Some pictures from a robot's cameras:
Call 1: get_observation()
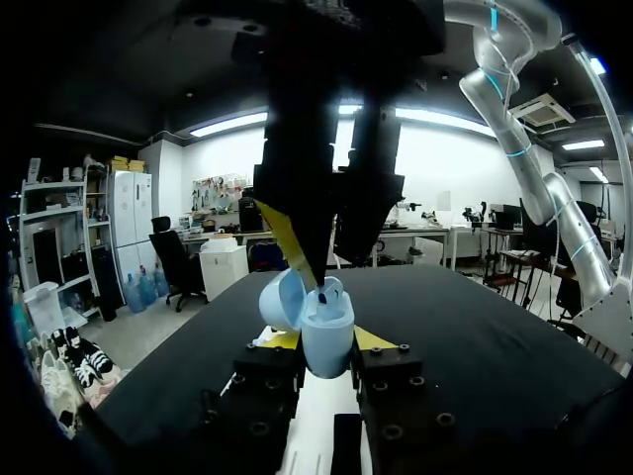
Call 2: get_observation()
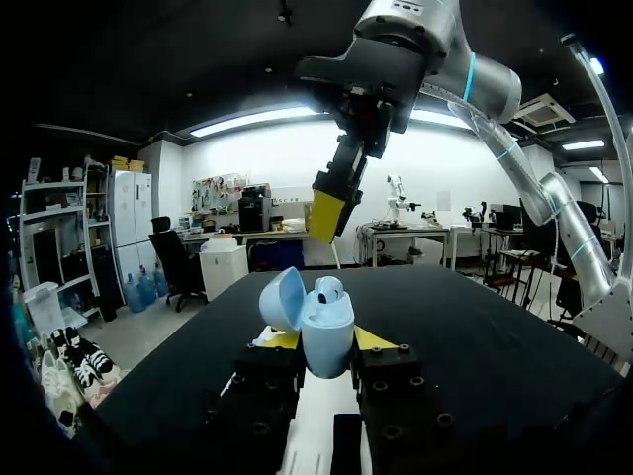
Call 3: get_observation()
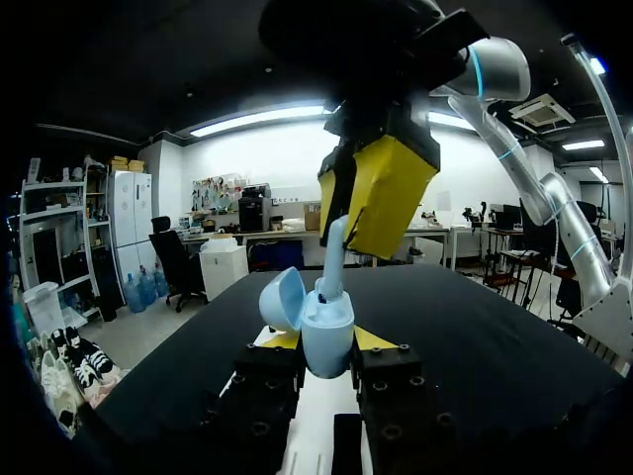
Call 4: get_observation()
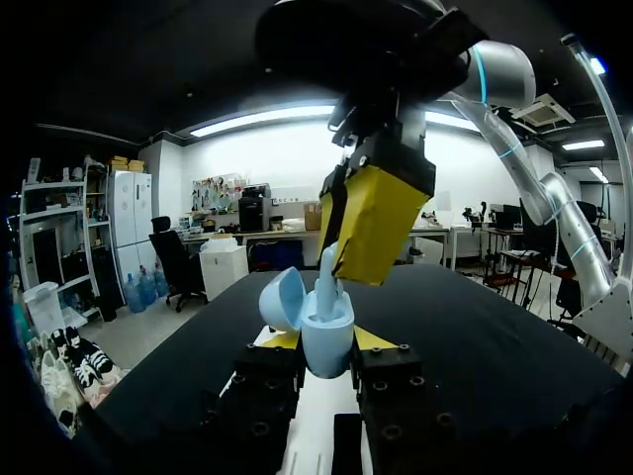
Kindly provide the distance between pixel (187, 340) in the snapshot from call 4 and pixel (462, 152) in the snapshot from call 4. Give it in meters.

4.05 metres.

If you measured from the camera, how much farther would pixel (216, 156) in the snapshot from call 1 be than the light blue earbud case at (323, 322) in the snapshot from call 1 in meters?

2.87 metres.

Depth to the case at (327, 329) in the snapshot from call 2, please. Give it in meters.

0.09 metres.

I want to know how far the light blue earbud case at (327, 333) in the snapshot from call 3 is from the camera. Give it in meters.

0.08 metres.

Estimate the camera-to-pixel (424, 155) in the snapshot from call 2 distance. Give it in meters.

2.87 metres.

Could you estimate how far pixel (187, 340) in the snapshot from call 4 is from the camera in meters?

0.27 metres.

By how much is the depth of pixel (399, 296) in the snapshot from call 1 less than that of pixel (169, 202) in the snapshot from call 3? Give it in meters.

2.30 metres.

